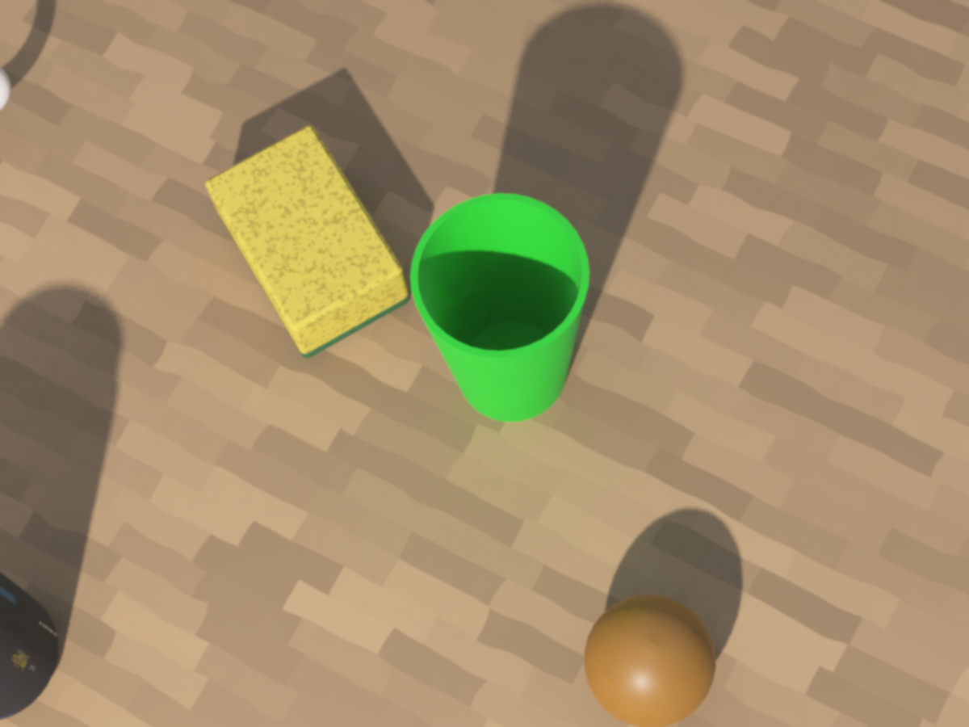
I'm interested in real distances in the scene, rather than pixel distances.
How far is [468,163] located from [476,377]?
0.160 m

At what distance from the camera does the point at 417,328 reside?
87.4 centimetres

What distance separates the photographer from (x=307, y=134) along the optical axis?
0.870 meters

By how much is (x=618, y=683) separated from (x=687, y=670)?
29mm

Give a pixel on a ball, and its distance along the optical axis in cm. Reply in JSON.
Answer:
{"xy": [649, 661], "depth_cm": 75.5}

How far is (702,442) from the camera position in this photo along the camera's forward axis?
0.846 m

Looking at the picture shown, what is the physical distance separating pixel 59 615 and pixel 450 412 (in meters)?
0.203

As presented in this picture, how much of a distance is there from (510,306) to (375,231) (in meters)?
0.072

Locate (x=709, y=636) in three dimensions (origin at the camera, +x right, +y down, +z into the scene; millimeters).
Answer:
(96, 116, 775)

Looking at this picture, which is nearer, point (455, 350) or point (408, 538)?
point (455, 350)

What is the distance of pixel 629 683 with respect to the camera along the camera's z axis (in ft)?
2.484

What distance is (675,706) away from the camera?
76.1 centimetres

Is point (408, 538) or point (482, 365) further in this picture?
point (408, 538)

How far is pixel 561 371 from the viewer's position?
31.94 inches

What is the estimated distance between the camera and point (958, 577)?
0.816 metres

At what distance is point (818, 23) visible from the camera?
0.920 m

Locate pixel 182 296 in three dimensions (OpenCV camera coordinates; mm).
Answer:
(-148, -33, 888)

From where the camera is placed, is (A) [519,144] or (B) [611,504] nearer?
(B) [611,504]
